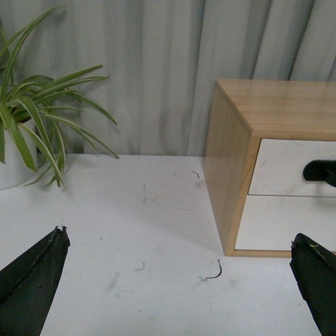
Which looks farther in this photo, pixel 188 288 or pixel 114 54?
pixel 114 54

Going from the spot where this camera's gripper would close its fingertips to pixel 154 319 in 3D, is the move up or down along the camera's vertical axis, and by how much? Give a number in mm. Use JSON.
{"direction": "down", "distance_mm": 164}

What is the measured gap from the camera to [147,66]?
0.586 m

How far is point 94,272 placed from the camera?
15.47 inches

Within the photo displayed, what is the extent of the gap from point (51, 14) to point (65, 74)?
0.117 meters

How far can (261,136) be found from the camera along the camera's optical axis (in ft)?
1.085

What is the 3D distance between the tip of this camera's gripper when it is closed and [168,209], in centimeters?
43.1

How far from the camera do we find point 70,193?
55.4cm

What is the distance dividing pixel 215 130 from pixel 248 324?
0.319 metres

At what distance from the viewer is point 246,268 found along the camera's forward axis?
41.6 cm

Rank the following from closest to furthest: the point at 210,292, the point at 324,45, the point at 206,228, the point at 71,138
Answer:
the point at 210,292, the point at 206,228, the point at 324,45, the point at 71,138

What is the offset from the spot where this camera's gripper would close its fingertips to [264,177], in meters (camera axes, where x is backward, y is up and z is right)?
(-0.254, 0.011, 0.118)

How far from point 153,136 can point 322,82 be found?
372 millimetres

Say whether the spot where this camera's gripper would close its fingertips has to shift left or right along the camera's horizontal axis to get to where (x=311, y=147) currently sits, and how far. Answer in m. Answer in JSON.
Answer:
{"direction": "right", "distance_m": 0.165}

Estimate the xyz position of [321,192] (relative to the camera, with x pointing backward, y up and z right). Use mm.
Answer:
(-370, -31, 198)

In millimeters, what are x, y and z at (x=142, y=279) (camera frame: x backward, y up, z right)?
(-388, -157, -35)

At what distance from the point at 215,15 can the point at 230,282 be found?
46.4 cm

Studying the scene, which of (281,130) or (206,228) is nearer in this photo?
(281,130)

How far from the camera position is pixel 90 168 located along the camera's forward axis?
2.090ft

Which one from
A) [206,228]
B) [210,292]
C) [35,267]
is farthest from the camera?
[206,228]

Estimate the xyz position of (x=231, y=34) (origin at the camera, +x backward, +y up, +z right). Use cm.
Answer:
(-54.5, 25.6, 12.1)

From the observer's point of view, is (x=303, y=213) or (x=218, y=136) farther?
(x=218, y=136)

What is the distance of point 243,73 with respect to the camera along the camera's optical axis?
597 millimetres

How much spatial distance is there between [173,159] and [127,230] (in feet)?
0.891

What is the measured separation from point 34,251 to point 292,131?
0.315 m

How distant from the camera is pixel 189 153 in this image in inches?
28.17

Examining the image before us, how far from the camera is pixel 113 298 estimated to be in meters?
0.359
